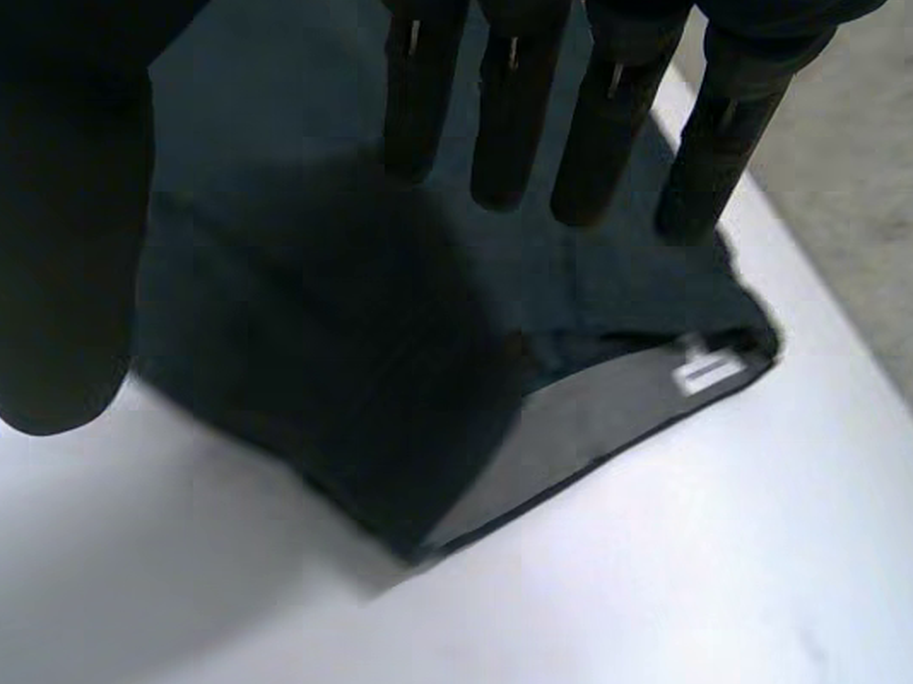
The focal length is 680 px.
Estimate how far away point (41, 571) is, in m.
0.169
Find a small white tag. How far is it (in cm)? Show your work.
Pixel: (706, 370)
Edge pixels: (692, 337), (715, 383)
Apparent span = √((715 - 692)² + (383 - 337)²) = 51 px
Real span ≈ 3.0 cm
Depth = focal length × real span / apparent span = 680 × 3.0 / 51 = 40.0 cm
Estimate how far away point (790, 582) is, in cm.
35.0
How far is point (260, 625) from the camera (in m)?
0.191
